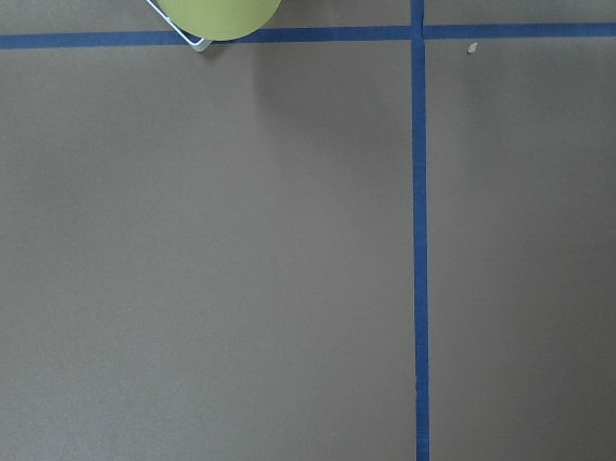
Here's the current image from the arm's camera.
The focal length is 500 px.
Work out how far the spot at pixel column 50, row 202 is from the camera's viewpoint. Use cm.

36.7 centimeters or so.

How far apart are the spot at pixel column 525, row 314 and the spot at pixel column 169, row 13 in real space, point to point, in cm?

They're about 31.4 centimeters apart.

How far away from the viewer does the spot at pixel column 251, row 421 sit, in cm?

That's 37.4 centimeters.

What's the distance between the spot at pixel column 50, row 202 and the spot at pixel column 521, row 428, in cm?

Approximately 39.0 centimeters.

For this image, is the camera closer to the spot at pixel column 525, row 314 or not, when compared with the spot at pixel column 169, row 13? Answer yes or no.

no

Quick check: how far is the spot at pixel column 251, row 421 from the spot at pixel column 334, row 143, in cm?

Somewhere around 21.8 centimeters.

If I'm looking through this camera, how far away is the spot at pixel column 521, row 428, in cm?

Looks like 37.5 centimeters.

What's the depth of the spot at pixel column 486, row 91 in this frame, in cm?

Looks like 36.4 centimeters.

